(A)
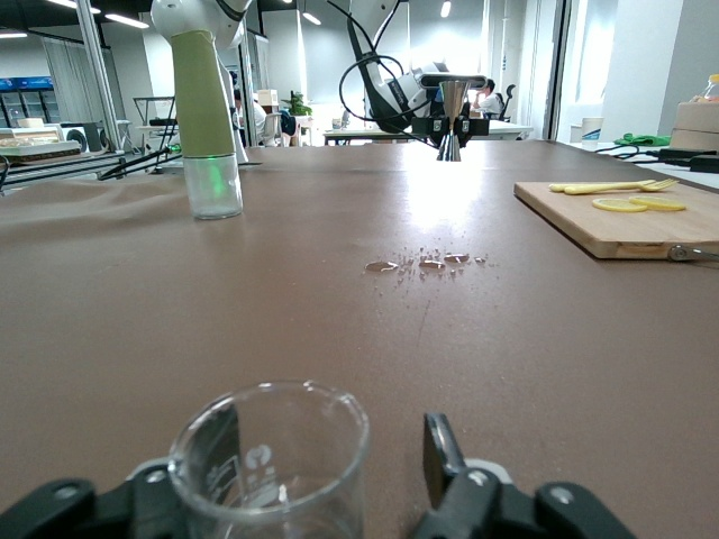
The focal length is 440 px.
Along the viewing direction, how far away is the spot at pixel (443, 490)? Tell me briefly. 11.4 cm.
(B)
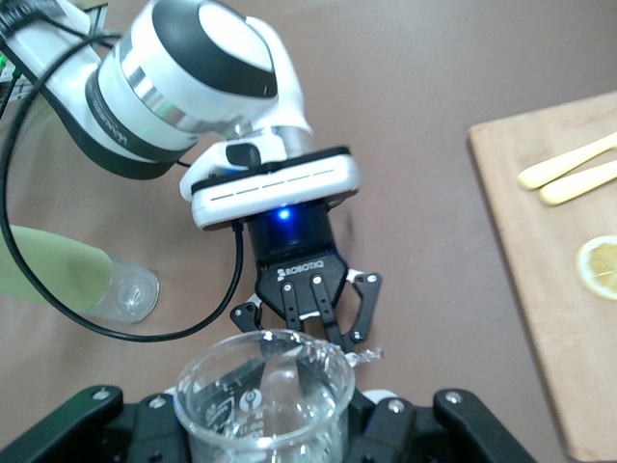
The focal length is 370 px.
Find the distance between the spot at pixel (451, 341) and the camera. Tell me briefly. 36.3 cm.
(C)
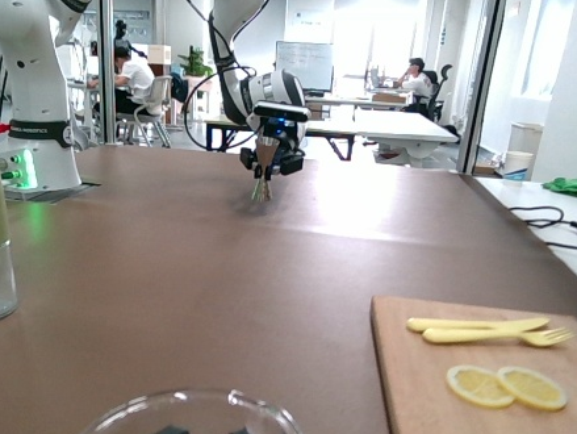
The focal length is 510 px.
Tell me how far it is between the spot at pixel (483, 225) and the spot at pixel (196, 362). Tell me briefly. About 77.0 cm.
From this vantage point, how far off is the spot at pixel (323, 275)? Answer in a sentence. It's about 73.8 cm away.
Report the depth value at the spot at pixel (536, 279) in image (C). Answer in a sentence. I'd estimate 79.1 cm.
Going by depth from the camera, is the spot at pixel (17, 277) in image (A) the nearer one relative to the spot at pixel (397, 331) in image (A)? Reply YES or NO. NO
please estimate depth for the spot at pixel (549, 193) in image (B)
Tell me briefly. Close to 36.3 cm.
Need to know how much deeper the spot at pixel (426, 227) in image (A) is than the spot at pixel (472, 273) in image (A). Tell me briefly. 14.7 cm.
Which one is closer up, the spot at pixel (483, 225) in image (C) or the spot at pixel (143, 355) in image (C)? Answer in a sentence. Pretty sure it's the spot at pixel (143, 355) in image (C).
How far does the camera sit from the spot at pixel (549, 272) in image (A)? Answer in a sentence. I'd estimate 37.2 cm.
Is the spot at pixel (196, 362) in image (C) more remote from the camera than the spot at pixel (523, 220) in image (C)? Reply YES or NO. NO
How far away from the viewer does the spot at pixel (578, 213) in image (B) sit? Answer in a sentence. The depth is 35.5 cm.
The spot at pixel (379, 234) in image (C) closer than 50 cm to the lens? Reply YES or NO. NO
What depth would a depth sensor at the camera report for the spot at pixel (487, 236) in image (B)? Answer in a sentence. The depth is 38.9 cm.
